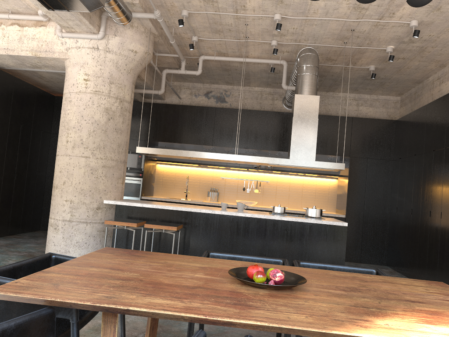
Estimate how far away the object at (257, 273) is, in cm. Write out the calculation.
Endpoints: (248, 267), (266, 280)
Real span ≈ 12.5 cm
Span in pixels = √((266 − 248)² + (280 − 267)²) = 22 px
Focal length ≈ 390 px
Distance from the camera = focal length × real span ÷ span in pixels = 390 × 12.5 ÷ 22 = 221.6 cm
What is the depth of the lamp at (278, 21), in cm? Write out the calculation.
Endpoints: (277, 13), (278, 31)
Real span ≈ 24.7 cm
Span in pixels = √((278 − 277)² + (31 − 13)²) = 18 px
Distance from the camera = focal length × real span ÷ span in pixels = 390 × 24.7 ÷ 18 = 535.2 cm
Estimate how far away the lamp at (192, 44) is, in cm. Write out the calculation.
Endpoints: (195, 35), (191, 50)
Real span ≈ 25.5 cm
Span in pixels = √((195 − 191)² + (50 − 35)²) = 16 px
Distance from the camera = focal length × real span ÷ span in pixels = 390 × 25.5 ÷ 16 = 621.6 cm
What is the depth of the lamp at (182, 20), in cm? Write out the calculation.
Endpoints: (186, 10), (180, 27)
Real span ≈ 26.5 cm
Span in pixels = √((186 − 180)² + (27 − 10)²) = 18 px
Distance from the camera = focal length × real span ÷ span in pixels = 390 × 26.5 ÷ 18 = 574.2 cm
